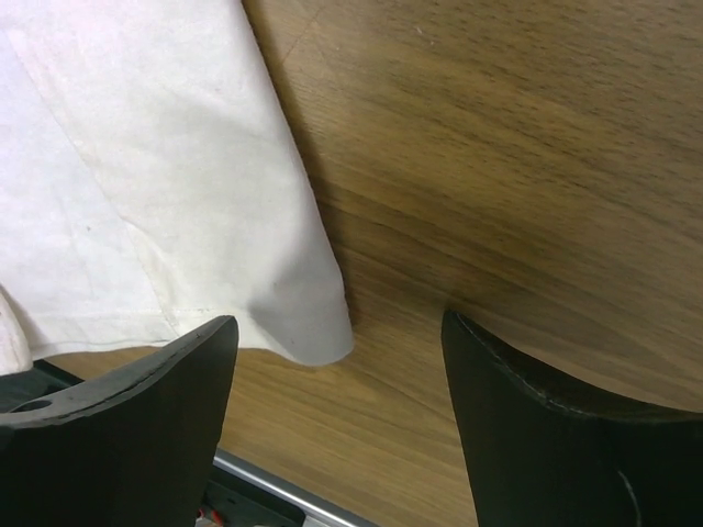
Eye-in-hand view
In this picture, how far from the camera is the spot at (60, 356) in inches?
10.4 inches
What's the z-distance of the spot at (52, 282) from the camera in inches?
8.5 inches
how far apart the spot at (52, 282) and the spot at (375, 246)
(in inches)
6.9 inches
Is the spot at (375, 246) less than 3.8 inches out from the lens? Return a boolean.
false
